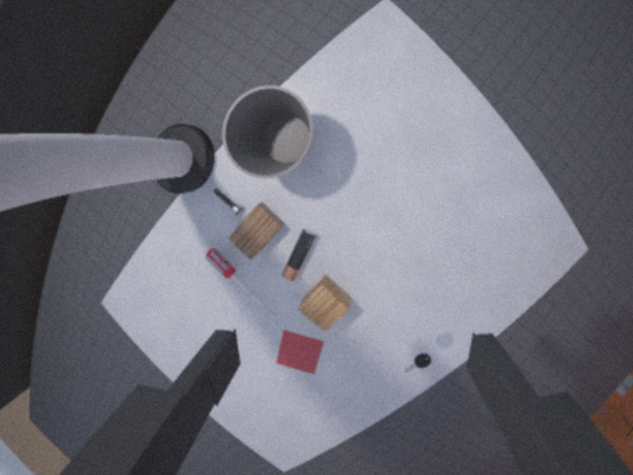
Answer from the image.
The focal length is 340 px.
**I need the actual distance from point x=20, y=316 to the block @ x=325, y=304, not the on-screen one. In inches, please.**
30

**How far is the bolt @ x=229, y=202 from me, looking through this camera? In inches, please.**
16

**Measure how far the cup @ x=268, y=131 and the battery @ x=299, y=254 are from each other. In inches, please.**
6

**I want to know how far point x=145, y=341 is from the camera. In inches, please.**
19

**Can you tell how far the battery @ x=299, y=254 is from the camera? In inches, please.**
16

